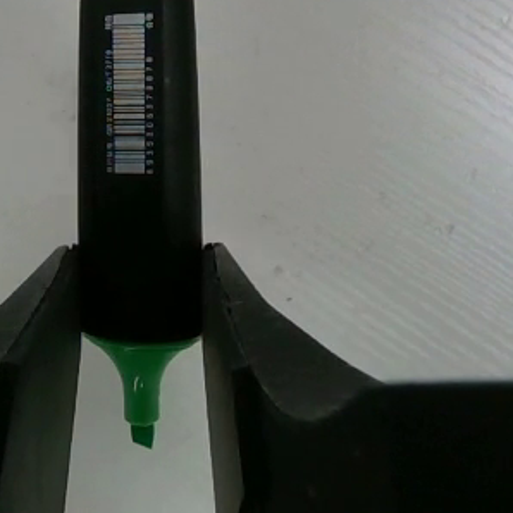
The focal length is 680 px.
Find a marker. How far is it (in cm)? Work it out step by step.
Position in the image: (140, 234)
Endpoints: (80, 215), (200, 215)
Size in the image = 200 - 80 = 120 px
Physical size ≈ 2.5 cm
Distance = focal length · physical size / size in the image = 680 · 2.5 / 120 = 14.2 cm
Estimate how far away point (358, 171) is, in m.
0.23
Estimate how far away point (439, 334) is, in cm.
21.9
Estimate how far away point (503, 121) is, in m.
0.21
